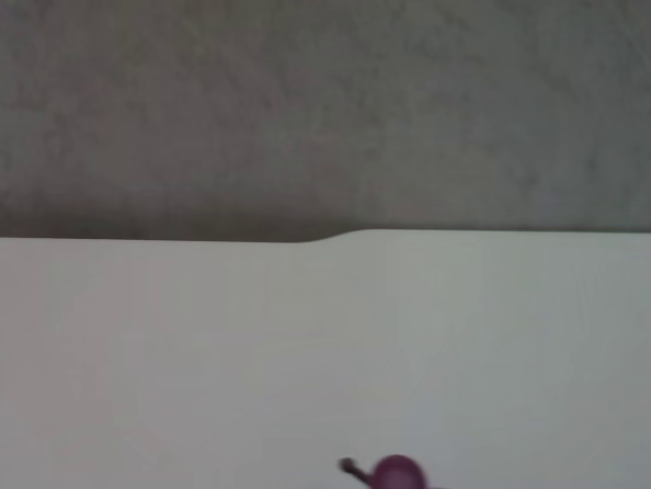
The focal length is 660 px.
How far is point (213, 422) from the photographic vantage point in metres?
0.35

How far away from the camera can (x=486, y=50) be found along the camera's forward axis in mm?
440

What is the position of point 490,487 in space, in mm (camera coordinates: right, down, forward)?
(76, 112, 307)

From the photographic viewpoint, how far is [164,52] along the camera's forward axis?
18.76 inches

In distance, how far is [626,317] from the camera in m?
0.41

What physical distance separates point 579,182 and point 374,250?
0.15 metres

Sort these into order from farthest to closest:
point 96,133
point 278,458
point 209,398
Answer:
1. point 96,133
2. point 209,398
3. point 278,458

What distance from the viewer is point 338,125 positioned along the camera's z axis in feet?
1.58

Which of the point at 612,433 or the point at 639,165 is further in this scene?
the point at 639,165

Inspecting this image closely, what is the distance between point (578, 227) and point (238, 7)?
0.951 feet

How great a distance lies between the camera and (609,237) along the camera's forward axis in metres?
0.48

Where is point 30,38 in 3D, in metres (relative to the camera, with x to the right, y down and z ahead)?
(-0.213, -0.148, 0.488)

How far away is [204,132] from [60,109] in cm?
11.1

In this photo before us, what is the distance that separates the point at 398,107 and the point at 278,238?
0.480ft

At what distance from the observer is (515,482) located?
308 millimetres

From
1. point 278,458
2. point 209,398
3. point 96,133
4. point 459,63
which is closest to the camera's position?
point 278,458

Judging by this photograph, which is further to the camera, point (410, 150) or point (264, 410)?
point (410, 150)

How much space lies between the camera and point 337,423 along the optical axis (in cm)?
34.6

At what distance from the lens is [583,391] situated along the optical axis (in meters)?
0.36

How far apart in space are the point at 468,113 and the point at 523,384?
0.19m

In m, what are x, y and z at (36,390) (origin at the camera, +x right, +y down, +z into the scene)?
(-0.163, 0.083, 0.382)

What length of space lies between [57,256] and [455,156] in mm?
307

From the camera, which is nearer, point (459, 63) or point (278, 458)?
point (278, 458)
